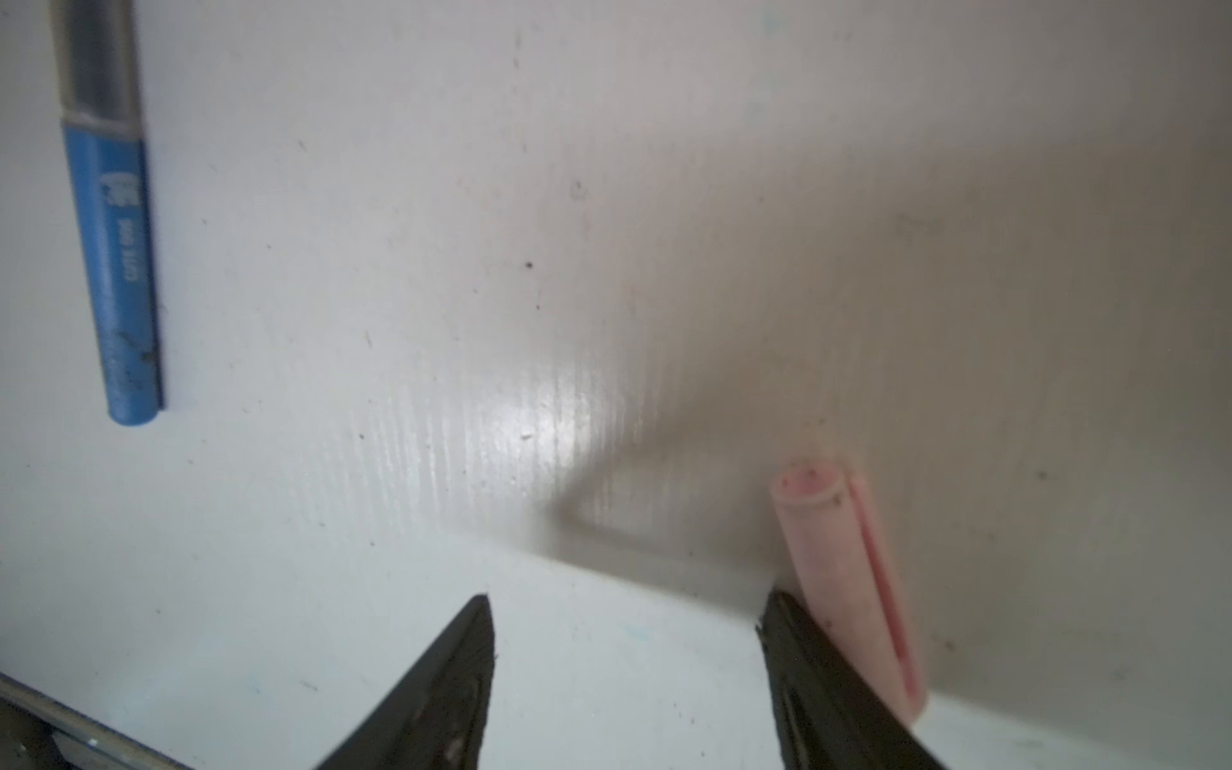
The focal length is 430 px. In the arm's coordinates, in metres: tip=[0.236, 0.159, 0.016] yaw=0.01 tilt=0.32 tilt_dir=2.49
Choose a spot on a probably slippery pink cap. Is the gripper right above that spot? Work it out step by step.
Probably slippery pink cap: pixel (823, 495)
Where the gripper would land: (638, 581)
Gap right in the picture ≈ 0.037 m
Gap up in the picture ≈ 0.033 m
Picture right, in the arm's axes = (cos(yaw), sin(yaw)) = (cos(0.01), sin(0.01)) = (1.000, 0.010)
Picture up, in the arm's axes = (-sin(yaw), cos(yaw)) = (-0.010, 1.000)
Move = gap right × picture right + gap up × picture up = 0.037 × (1.000, 0.010) + 0.033 × (-0.010, 1.000) = (0.037, 0.033) m
Target = tip + move = (0.236, 0.159) + (0.037, 0.033) = (0.273, 0.192) m
Length of the move = √(0.037² + 0.033²) = 0.050 m
Lined up (within 0.02 m)? 0.050 ≥ 0.02, so no
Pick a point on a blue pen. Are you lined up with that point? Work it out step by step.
Blue pen: pixel (122, 308)
Where the gripper would land: (638, 581)
Gap right in the picture ≈ -0.139 m
Gap up in the picture ≈ 0.059 m
Picture right, in the arm's axes = (cos(yaw), sin(yaw)) = (cos(0.01), sin(0.01)) = (1.000, 0.010)
Picture up, in the arm's axes = (-sin(yaw), cos(yaw)) = (-0.010, 1.000)
Move = gap right × picture right + gap up × picture up = -0.139 × (1.000, 0.010) + 0.059 × (-0.010, 1.000) = (-0.140, 0.058) m
Target = tip + move = (0.236, 0.159) + (-0.140, 0.058) = (0.096, 0.217) m
Length of the move = √((-0.140)² + 0.058²) = 0.152 m
Lined up (within 0.02 m)? 0.152 ≥ 0.02, so no
